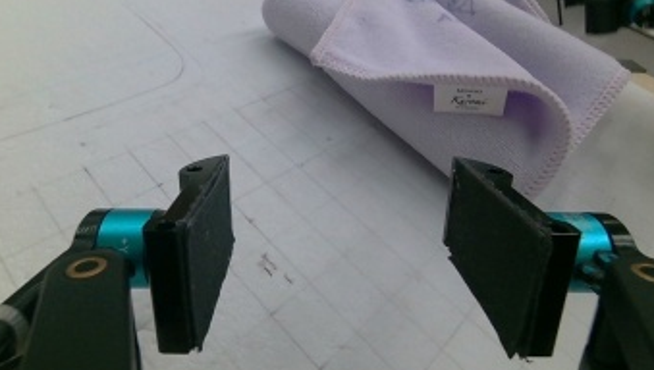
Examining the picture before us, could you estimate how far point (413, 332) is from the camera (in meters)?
0.156

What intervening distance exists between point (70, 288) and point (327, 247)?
0.390ft

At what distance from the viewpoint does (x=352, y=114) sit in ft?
0.780

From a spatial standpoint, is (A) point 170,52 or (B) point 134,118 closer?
(B) point 134,118

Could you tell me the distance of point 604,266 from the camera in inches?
2.88

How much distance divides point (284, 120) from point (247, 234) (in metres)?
0.076

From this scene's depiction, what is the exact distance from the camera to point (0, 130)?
166mm

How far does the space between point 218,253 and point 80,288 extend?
0.102 feet

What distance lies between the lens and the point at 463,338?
0.160 metres

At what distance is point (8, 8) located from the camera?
223mm

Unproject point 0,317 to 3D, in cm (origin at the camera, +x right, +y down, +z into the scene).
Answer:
(-4.8, 1.9, 5.8)

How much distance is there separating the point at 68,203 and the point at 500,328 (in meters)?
0.149

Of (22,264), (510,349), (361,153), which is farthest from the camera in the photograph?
(361,153)

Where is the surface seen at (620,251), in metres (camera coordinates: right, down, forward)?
(0.051, 0.012, 0.077)

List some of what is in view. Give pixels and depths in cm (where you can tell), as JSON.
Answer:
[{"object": "cloth", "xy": [431, 41]}, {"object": "small white label", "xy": [469, 99], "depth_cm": 19.0}]

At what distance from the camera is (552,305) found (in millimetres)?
74

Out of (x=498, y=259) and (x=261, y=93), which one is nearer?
(x=498, y=259)

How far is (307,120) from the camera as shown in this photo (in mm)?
224
